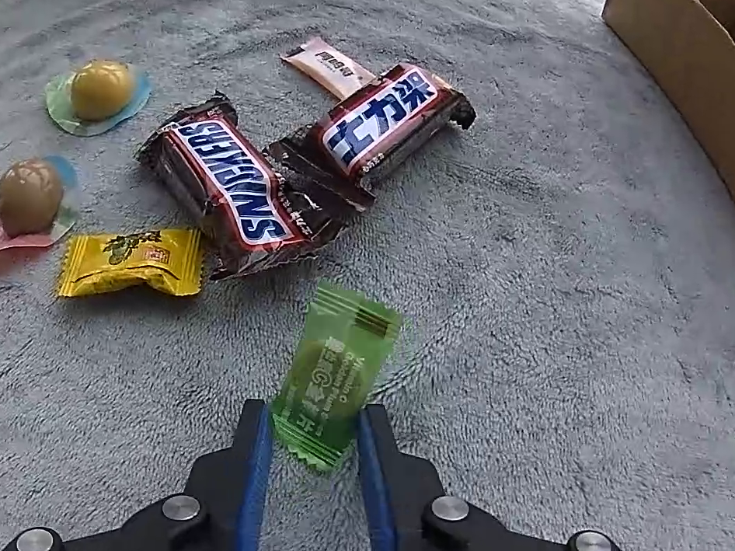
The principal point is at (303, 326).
Q1. In the camera's frame, with x right, y down, z forward, what is the (x, y, z) position of the small sachet in m?
A1. (0.008, -0.092, 0.179)

Q2. Output the position of the green wrapper relative to the camera: x, y, z in m, axes x right, y down, z forward.
A2. (0.006, 0.017, 0.114)

Q3. Identify the wrapped candy and give its position relative to the camera as x, y, z in m, using the axes x right, y down, z forward.
A3. (-0.051, -0.009, 0.131)

